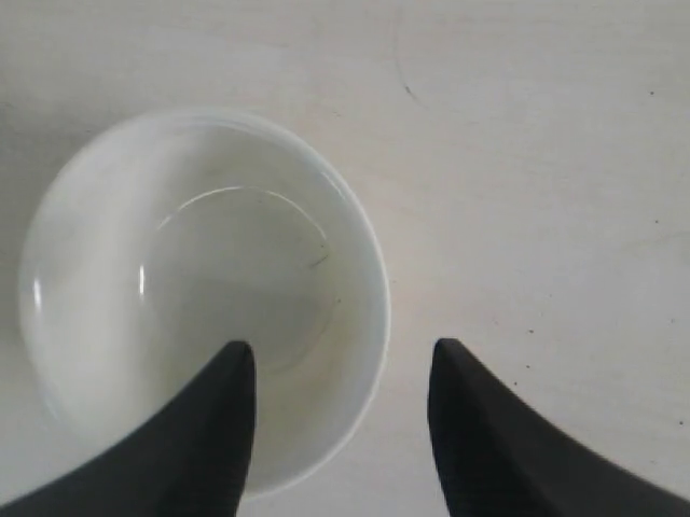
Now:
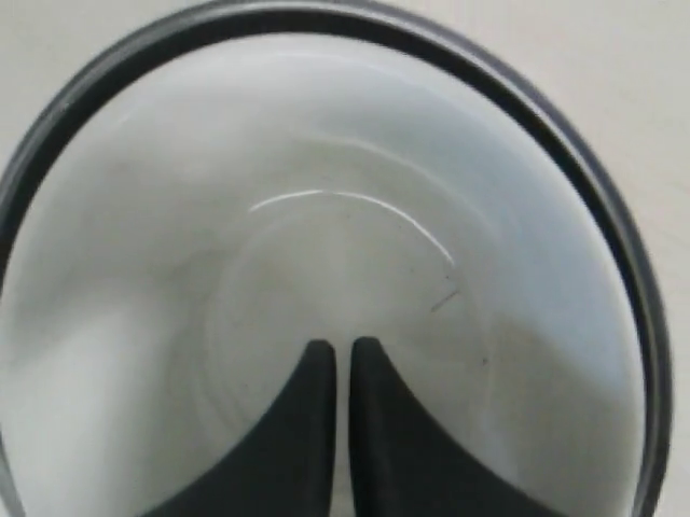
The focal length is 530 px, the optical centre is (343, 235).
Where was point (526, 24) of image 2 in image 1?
out of view
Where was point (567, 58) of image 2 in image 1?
out of view
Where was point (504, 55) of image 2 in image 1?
out of view
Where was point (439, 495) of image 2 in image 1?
on the gripper
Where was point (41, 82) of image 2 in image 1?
out of view
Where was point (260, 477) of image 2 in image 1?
on the gripper
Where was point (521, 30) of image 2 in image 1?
out of view
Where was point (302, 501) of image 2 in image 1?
on the gripper
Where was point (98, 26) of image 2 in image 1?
out of view
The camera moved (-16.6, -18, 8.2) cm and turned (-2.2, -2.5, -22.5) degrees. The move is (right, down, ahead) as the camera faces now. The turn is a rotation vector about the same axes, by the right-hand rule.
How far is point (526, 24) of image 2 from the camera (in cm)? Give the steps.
Same point in image 1: out of view, so can't triangulate
Depth by eye: about 16.9 cm
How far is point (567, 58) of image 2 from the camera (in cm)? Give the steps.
Same point in image 1: out of view, so can't triangulate
Depth by eye: about 16.6 cm
